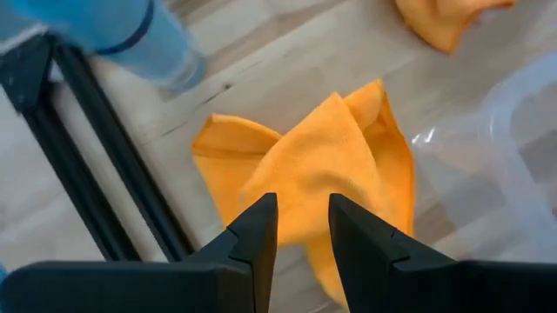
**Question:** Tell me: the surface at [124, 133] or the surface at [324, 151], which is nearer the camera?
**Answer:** the surface at [324, 151]

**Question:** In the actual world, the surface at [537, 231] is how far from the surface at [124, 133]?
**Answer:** 436 mm

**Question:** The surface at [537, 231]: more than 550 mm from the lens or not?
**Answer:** no

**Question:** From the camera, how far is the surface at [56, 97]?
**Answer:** 289 mm

